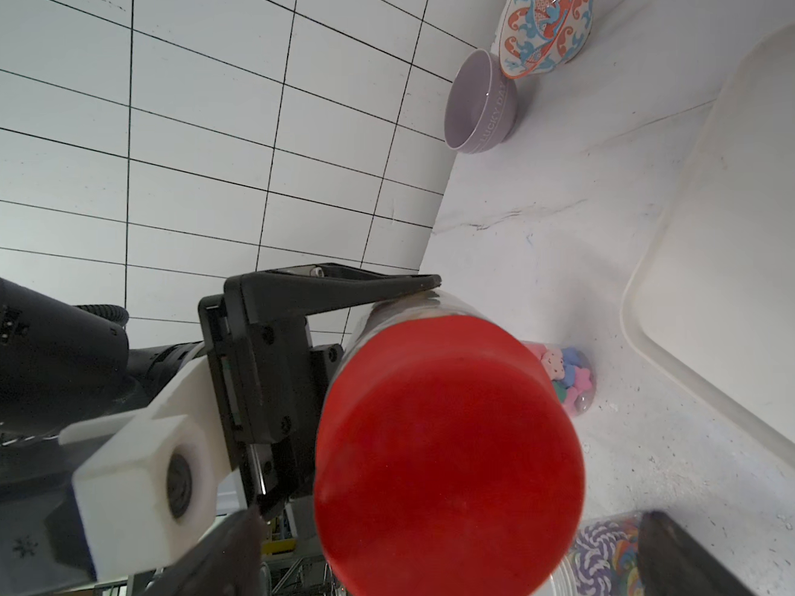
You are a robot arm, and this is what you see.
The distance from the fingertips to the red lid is 0.02 meters.
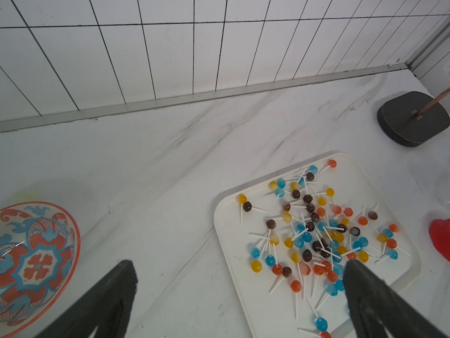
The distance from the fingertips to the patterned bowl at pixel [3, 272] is 0.30 meters.
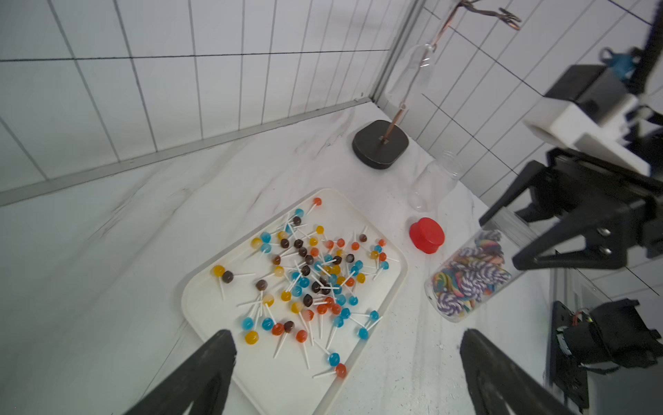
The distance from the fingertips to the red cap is 0.41 meters.
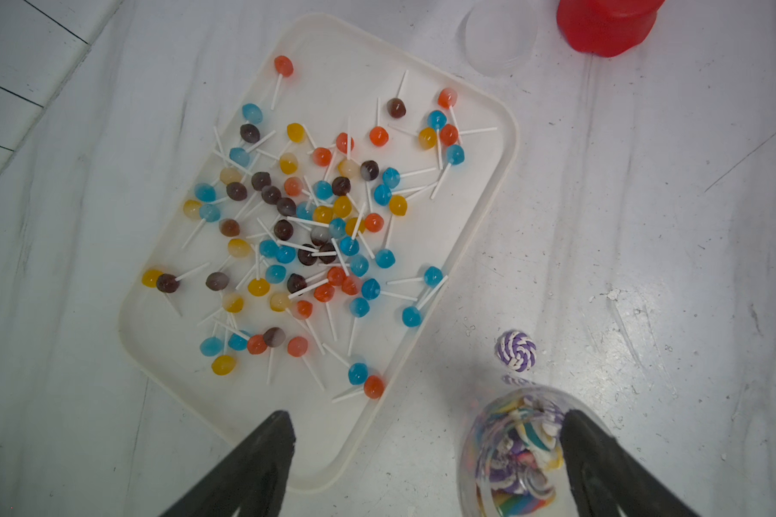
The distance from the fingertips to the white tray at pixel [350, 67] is 0.25 meters.
